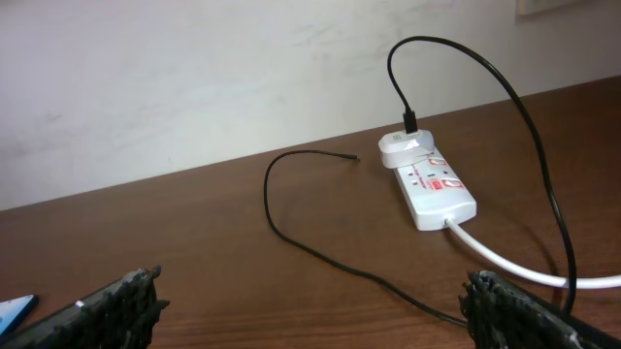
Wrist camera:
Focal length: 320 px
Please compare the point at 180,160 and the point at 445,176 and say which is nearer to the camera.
the point at 445,176

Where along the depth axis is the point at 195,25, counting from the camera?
537 mm

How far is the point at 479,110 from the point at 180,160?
596 mm

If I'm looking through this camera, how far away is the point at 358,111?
596 mm

